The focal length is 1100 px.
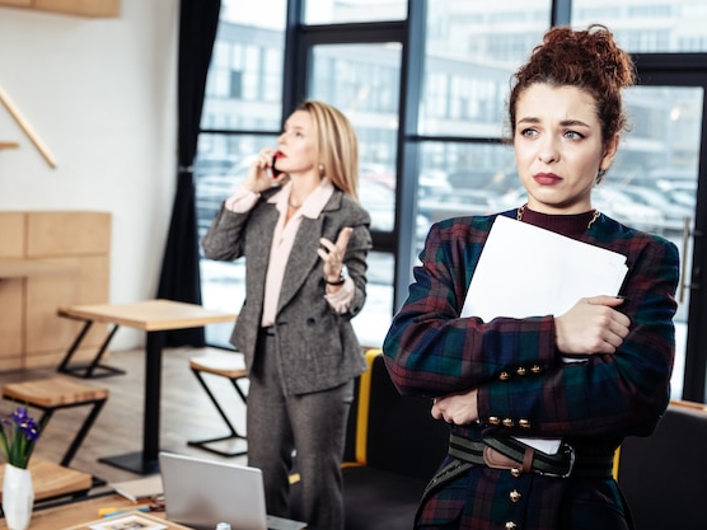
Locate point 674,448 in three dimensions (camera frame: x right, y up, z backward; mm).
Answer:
(904, -516, -3115)

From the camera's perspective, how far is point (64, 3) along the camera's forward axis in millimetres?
7184

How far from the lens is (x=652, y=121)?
612 cm

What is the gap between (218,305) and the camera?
8458 millimetres

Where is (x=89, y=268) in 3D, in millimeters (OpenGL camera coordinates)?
(-1820, -26, -7591)

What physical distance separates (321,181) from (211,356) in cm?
255

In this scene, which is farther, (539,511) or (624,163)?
(624,163)

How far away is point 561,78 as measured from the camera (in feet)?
5.44

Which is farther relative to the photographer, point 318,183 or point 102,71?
point 102,71

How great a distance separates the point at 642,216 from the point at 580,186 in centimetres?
474

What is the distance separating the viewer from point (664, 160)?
609 cm

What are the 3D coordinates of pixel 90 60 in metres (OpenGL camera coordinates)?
(-1.83, 1.43, -7.67)

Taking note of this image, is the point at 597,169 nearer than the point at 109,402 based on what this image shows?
Yes

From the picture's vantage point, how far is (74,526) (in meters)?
2.62

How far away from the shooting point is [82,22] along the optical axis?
758 cm

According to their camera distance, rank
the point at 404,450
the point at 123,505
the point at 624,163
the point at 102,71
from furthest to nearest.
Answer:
the point at 102,71, the point at 624,163, the point at 404,450, the point at 123,505

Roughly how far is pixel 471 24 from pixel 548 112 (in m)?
5.36

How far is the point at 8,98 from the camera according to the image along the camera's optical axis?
7188 millimetres

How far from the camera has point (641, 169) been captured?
6.19 m

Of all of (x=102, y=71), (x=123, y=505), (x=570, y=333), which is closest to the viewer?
(x=570, y=333)

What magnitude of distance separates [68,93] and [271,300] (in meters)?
4.82

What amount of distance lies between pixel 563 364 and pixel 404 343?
241 mm

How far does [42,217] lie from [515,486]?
20.1 ft
